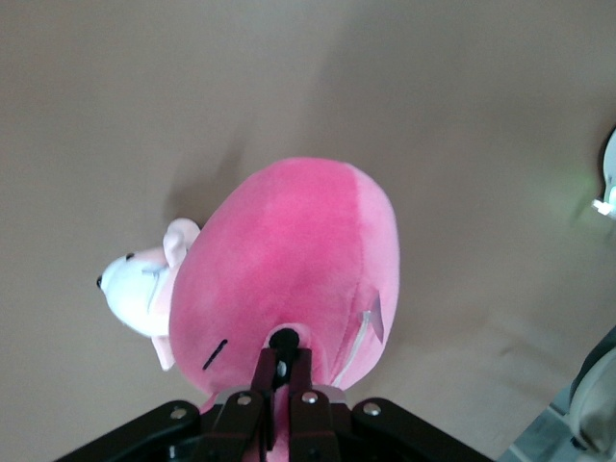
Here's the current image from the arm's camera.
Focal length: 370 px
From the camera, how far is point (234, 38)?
Along the camera's viewing axis, point (234, 38) is 18.0 in out.
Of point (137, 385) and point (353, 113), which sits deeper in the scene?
Of point (137, 385) and point (353, 113), the more distant from the viewpoint is point (137, 385).
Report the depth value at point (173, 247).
From the lens, point (173, 247) is about 15.7 in away.
